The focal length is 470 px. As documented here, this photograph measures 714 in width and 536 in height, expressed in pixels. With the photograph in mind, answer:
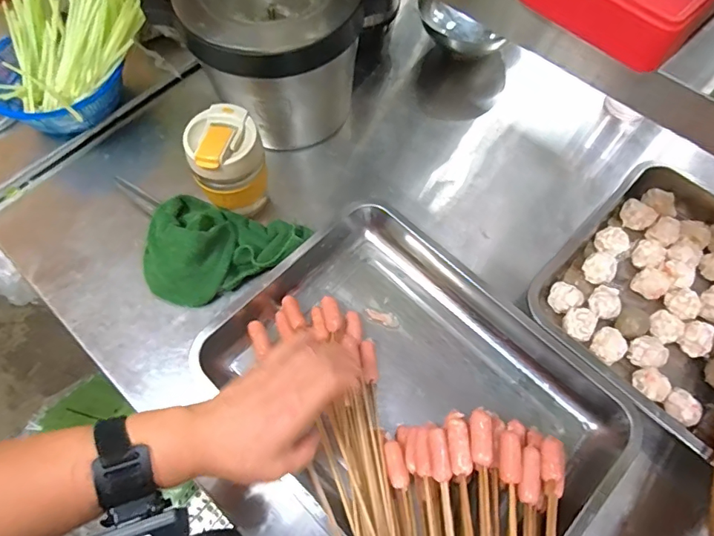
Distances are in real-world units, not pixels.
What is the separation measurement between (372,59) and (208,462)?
24.22 inches

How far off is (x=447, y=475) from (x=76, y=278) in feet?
1.573

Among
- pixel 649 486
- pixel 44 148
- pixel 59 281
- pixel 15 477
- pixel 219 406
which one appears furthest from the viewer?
pixel 44 148

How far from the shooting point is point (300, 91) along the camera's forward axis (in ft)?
1.925

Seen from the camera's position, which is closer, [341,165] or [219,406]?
[219,406]

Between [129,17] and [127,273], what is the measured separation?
1.050ft

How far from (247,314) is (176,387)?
0.116m

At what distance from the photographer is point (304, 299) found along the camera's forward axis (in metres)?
0.548

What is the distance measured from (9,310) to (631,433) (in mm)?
1566

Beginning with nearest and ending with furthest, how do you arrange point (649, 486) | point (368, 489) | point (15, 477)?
point (15, 477), point (368, 489), point (649, 486)

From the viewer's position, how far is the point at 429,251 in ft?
1.888

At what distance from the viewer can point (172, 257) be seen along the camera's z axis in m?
0.528

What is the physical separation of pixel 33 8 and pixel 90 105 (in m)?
0.173

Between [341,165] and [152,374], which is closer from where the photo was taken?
[152,374]

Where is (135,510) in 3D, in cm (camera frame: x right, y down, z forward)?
(-15.8, 17.3, 33.5)

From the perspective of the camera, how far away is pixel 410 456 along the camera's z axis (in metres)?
0.449

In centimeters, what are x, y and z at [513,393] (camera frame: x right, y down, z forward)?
(17.1, 13.8, 51.3)

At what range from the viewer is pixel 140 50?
26.90 inches

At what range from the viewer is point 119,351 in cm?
52.9

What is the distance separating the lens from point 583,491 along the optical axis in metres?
0.443

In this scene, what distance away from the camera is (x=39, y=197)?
634mm

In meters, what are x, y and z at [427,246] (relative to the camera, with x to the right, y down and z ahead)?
(0.087, -0.027, 0.576)

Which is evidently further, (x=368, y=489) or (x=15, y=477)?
(x=368, y=489)
